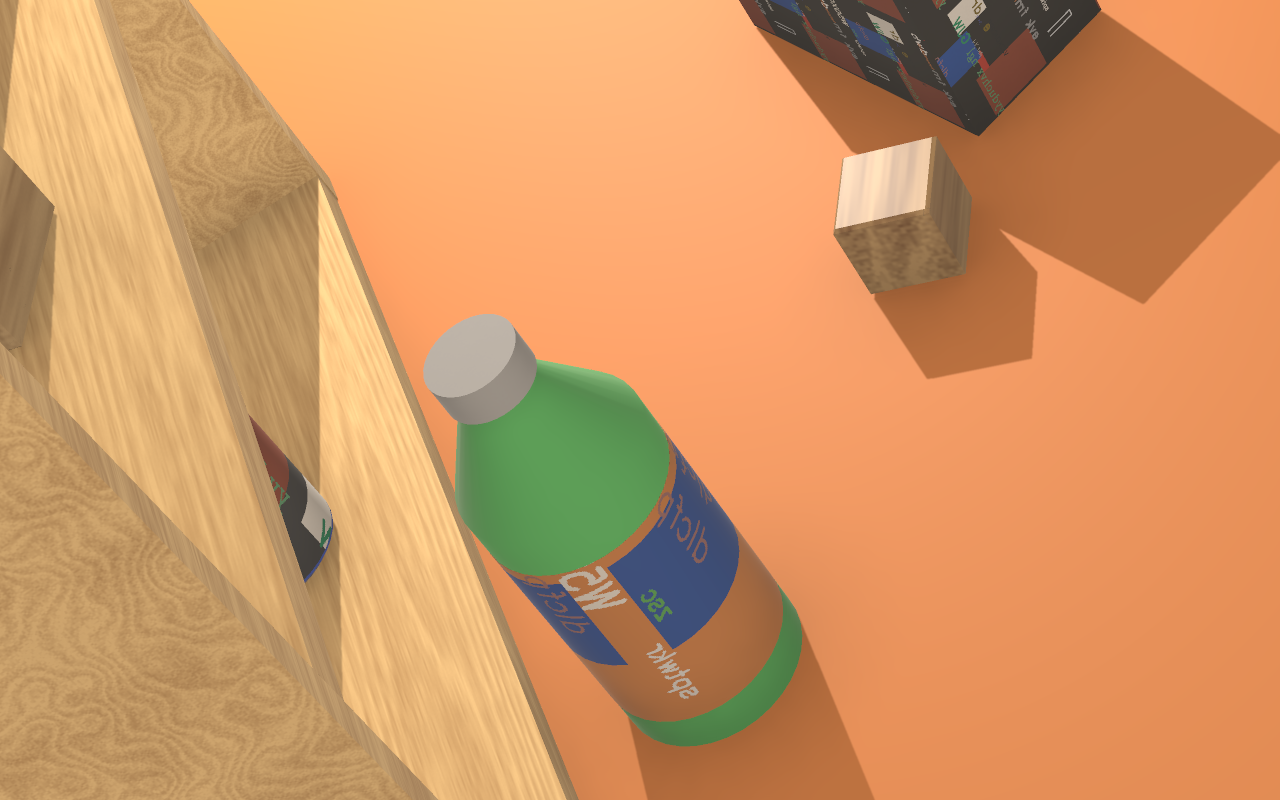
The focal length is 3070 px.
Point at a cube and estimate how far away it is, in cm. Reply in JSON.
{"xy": [903, 215], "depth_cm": 101.8}
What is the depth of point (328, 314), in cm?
115.6
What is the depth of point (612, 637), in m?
0.922
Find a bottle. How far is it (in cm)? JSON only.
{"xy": [612, 536], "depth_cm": 89.2}
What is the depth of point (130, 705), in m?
0.722
